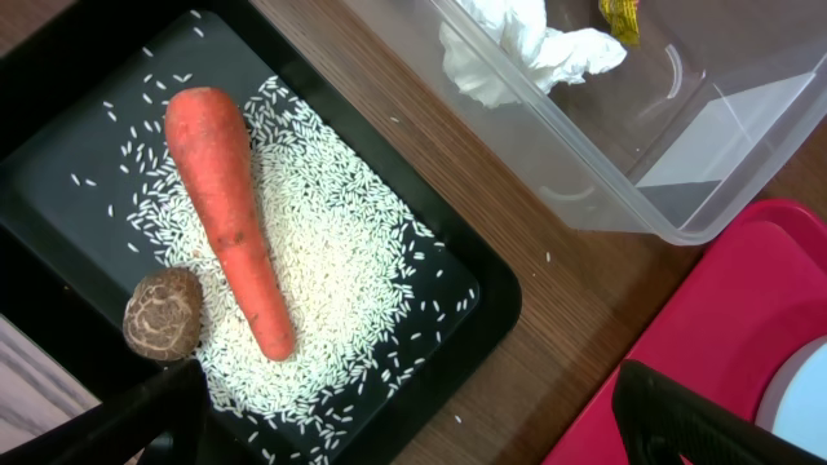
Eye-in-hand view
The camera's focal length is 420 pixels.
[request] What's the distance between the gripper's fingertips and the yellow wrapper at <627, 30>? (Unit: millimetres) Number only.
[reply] 264
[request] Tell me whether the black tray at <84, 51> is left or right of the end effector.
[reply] left
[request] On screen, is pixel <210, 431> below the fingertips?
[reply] yes
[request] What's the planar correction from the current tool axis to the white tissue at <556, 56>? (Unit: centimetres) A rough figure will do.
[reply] right by 8 and up by 6
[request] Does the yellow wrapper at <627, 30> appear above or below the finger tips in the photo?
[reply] above
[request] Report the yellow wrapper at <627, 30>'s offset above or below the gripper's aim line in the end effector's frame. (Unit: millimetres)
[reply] up by 72
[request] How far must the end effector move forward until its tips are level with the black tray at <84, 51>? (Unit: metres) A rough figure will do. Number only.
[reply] 0.17
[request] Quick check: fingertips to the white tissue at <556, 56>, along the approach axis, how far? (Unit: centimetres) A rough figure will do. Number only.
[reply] 19
